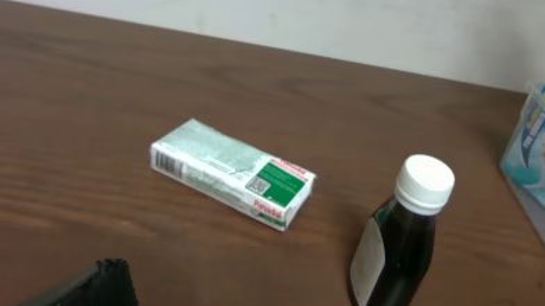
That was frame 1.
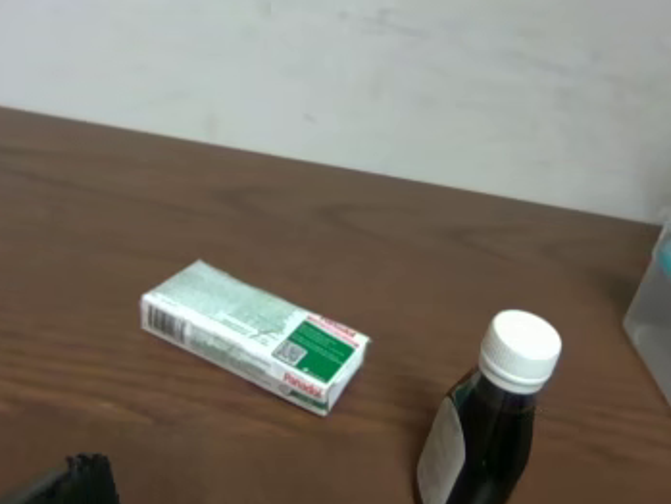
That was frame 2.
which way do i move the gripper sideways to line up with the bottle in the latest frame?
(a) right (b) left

a

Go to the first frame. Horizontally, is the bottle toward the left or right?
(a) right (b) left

a

